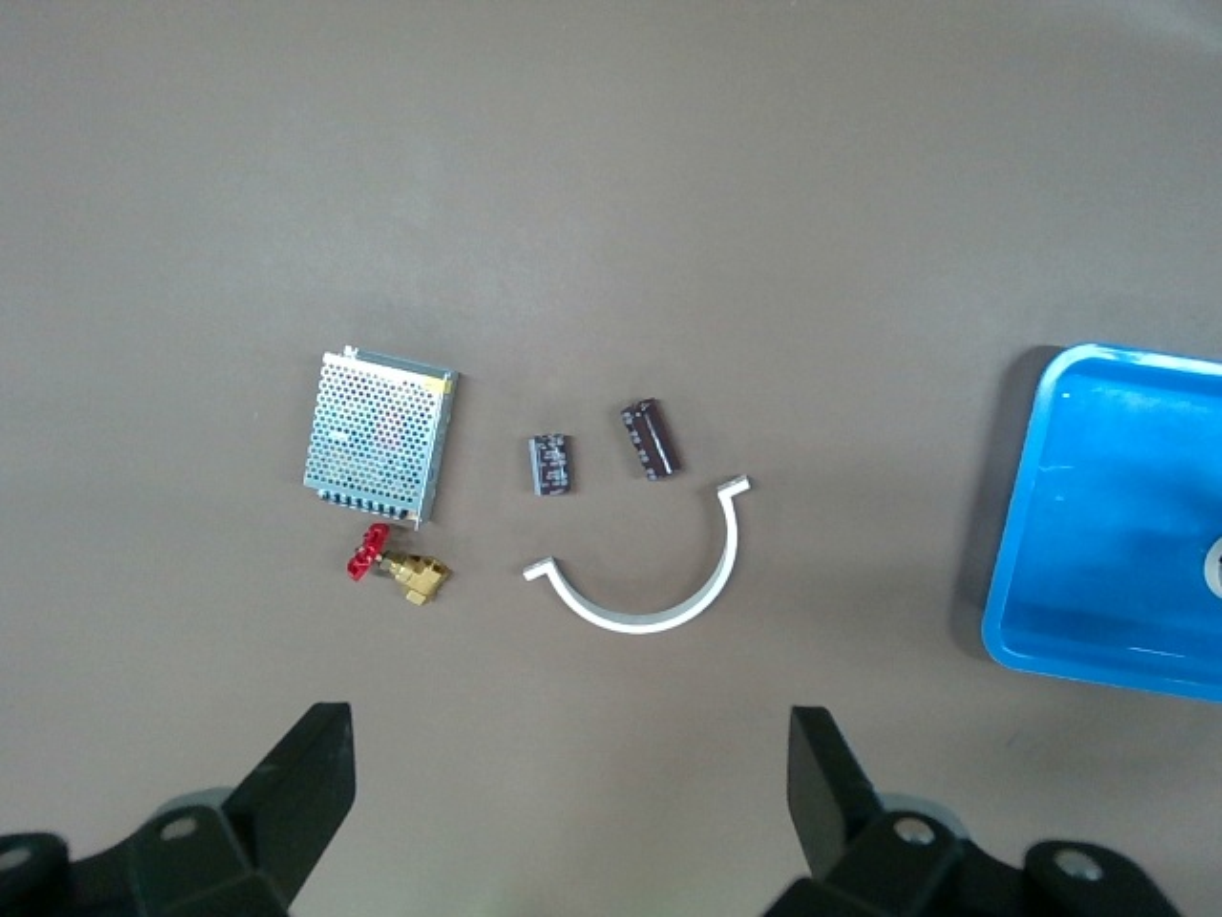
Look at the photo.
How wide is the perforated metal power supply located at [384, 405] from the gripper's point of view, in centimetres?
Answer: 10.5cm
